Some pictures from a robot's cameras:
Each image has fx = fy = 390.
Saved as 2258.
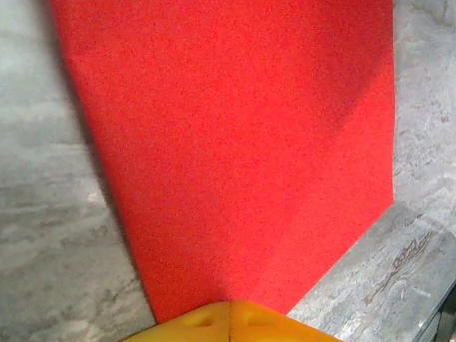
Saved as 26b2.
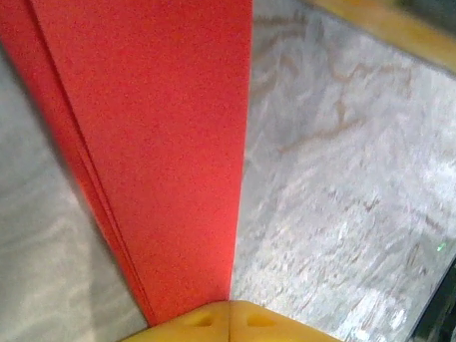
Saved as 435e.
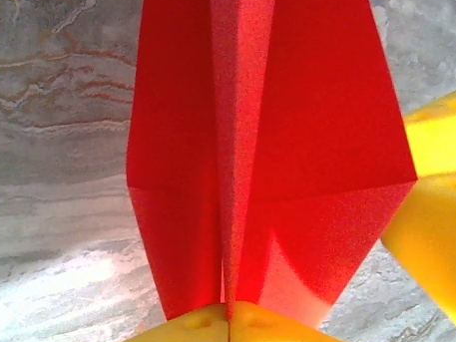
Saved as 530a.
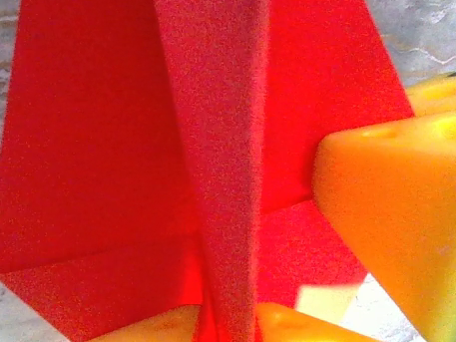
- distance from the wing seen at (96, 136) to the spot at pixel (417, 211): 6.0 cm.
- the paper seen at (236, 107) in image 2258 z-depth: 7.7 cm.
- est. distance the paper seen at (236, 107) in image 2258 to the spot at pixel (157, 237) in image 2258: 2.9 cm.
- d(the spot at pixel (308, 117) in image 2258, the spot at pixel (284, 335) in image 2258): 5.0 cm.
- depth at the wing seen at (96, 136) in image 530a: 7.8 cm.
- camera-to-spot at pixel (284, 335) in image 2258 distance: 7.2 cm.
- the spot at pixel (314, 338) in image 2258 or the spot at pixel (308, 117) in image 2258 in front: The spot at pixel (314, 338) in image 2258.
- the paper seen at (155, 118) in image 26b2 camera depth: 6.6 cm.
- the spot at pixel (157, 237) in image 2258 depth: 7.1 cm.
